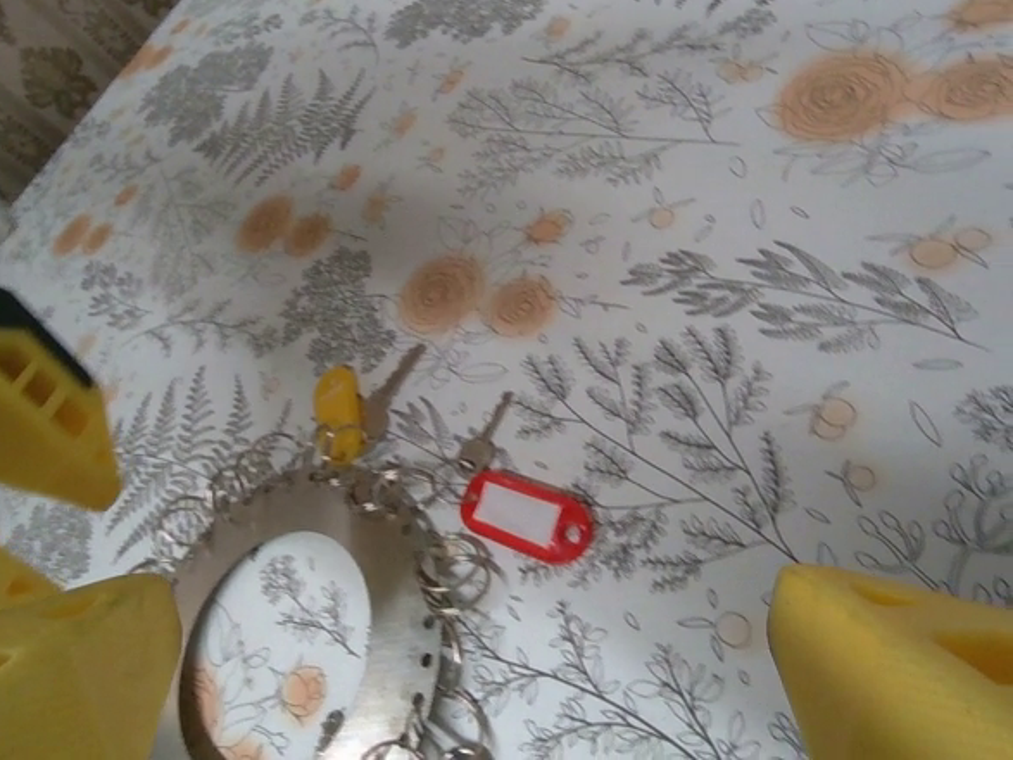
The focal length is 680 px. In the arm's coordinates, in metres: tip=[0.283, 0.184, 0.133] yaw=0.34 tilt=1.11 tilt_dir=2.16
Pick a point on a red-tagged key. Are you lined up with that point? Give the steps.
Red-tagged key: at (523, 513)
Going straight down, the gripper lands at: (670, 700)
Error right in the picture ≈ -0.038 m
Error up in the picture ≈ 0.058 m
Picture right, in the arm's axes = (cos(yaw), sin(yaw)) = (cos(0.34), sin(0.34)) = (0.943, 0.333)
Picture up, in the arm's axes = (-sin(yaw), cos(yaw)) = (-0.333, 0.943)
Move = error right × picture right + error up × picture up = -0.038 × (0.943, 0.333) + 0.058 × (-0.333, 0.943) = (-0.055, 0.042) m
Target = tip + move = (0.283, 0.184) + (-0.055, 0.042) = (0.228, 0.226) m
Distance to move = √((-0.055)² + 0.042²) = 0.069 m
Lined up (within 0.02 m)? 0.069 ≥ 0.02, so no
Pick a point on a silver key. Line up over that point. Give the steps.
Silver key: at (375, 413)
Going straight down, the gripper lands at: (670, 700)
Error right in the picture ≈ -0.101 m
Error up in the picture ≈ 0.113 m
Picture right, in the arm's axes = (cos(yaw), sin(yaw)) = (cos(0.34), sin(0.34)) = (0.943, 0.333)
Picture up, in the arm's axes = (-sin(yaw), cos(yaw)) = (-0.333, 0.943)
Move = error right × picture right + error up × picture up = -0.101 × (0.943, 0.333) + 0.113 × (-0.333, 0.943) = (-0.133, 0.073) m
Target = tip + move = (0.283, 0.184) + (-0.133, 0.073) = (0.150, 0.257) m
Distance to move = √((-0.133)² + 0.073²) = 0.152 m
Lined up to begin with (within 0.02 m)? 0.152 ≥ 0.02, so no
